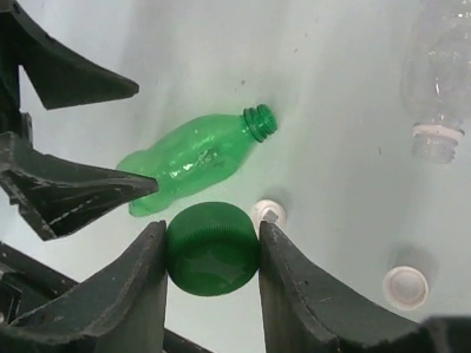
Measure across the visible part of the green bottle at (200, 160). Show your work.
Physical span: about 5.9 cm
Opposite edges: (183, 125), (212, 185)
Span in pixels = sqrt((212 - 183)^2 + (185 - 125)^2) = 67 px
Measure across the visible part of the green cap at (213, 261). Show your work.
Physical span: about 2.8 cm
Opposite edges: (213, 202), (213, 295)
Span in pixels = 295 - 202 = 93 px
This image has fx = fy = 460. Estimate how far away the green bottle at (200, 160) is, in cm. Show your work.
Distance = focal length * physical span / span in pixels = 460 * 5.9 / 67 = 40.5 cm
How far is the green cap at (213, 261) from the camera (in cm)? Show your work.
Distance = focal length * physical span / span in pixels = 460 * 2.8 / 93 = 13.8 cm
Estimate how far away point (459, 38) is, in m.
0.30
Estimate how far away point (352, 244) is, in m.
0.37
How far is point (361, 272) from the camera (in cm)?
36.1
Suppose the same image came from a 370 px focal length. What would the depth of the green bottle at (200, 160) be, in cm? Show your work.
Distance = focal length * physical span / span in pixels = 370 * 5.9 / 67 = 32.6 cm
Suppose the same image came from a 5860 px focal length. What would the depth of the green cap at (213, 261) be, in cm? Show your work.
Distance = focal length * physical span / span in pixels = 5860 * 2.8 / 93 = 176.4 cm
